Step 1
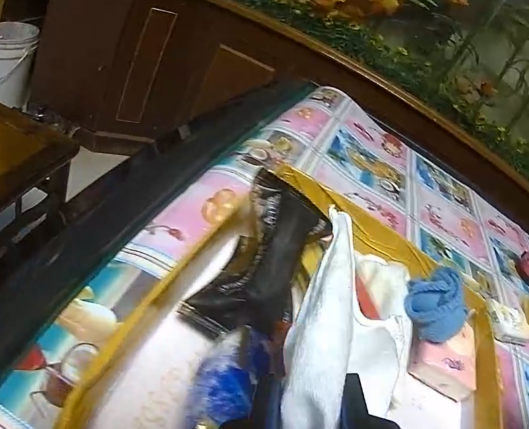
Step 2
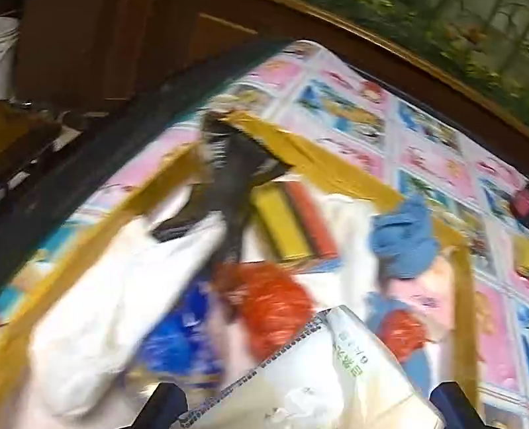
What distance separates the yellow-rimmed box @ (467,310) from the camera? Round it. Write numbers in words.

twenty-seven centimetres

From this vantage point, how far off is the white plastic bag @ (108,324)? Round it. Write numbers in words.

sixteen centimetres

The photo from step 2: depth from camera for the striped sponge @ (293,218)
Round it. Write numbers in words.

twenty-nine centimetres

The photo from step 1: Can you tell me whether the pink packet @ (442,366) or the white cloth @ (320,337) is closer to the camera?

the white cloth

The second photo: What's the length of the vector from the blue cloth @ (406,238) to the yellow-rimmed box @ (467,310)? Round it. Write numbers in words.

seven centimetres

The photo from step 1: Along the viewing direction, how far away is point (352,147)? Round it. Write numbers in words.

fifty-nine centimetres

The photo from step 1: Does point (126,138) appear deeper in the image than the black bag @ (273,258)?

yes

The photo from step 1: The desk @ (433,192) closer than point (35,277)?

no

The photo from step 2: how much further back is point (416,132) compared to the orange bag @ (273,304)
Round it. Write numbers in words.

forty-one centimetres

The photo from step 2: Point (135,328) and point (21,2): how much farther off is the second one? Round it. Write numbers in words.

one hundred thirty-two centimetres

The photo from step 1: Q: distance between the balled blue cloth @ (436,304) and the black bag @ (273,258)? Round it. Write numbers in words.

thirteen centimetres

